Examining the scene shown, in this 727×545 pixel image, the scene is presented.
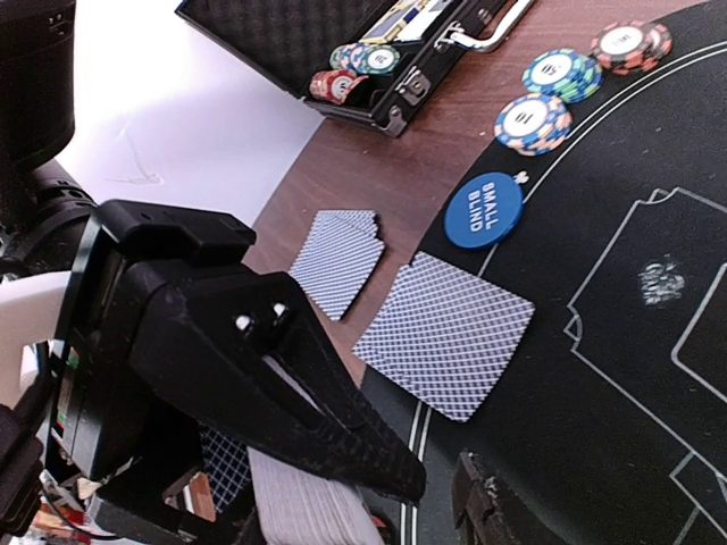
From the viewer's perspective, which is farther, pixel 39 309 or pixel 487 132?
pixel 487 132

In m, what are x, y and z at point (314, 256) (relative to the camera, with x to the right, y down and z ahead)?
(-0.046, -0.011, 0.317)

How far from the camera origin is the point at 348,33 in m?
0.443

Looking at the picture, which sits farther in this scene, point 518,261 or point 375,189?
point 375,189

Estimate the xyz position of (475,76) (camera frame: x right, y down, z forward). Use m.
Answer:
(0.084, -0.153, 0.272)

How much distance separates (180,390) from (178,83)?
48.5 cm

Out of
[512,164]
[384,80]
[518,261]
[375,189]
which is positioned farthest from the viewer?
[384,80]

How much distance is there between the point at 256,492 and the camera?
7.0cm

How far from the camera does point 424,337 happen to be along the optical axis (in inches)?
7.77

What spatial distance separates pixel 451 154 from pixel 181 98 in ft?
1.240

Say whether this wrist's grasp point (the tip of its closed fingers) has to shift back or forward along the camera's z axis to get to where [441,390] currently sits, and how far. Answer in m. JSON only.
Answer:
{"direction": "forward", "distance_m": 0.082}

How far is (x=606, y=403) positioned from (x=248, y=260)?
1.281 feet

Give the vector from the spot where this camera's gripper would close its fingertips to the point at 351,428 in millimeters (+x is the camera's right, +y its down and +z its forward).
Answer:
(-7, -10, 9)

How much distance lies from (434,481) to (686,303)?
5.18 inches

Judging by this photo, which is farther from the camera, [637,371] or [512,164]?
[512,164]

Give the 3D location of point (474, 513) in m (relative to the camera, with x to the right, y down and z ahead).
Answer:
(0.024, 0.057, 0.075)

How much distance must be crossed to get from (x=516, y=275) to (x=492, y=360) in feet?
0.139

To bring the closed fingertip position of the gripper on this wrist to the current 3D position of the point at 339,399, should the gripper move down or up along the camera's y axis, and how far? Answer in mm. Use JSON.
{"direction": "up", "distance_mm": 17}

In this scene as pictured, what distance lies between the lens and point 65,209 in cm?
10.4

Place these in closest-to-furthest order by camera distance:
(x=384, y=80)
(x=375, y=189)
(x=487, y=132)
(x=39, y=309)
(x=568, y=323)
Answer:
1. (x=39, y=309)
2. (x=568, y=323)
3. (x=487, y=132)
4. (x=375, y=189)
5. (x=384, y=80)

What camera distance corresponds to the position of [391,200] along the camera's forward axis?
11.01 inches

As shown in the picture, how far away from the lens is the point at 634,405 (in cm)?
11.2

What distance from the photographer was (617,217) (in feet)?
0.483

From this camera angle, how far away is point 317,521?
6.8 cm

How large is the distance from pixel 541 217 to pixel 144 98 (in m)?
0.482

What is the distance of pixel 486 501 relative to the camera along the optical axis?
6.8cm

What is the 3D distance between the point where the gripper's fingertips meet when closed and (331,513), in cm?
2.4
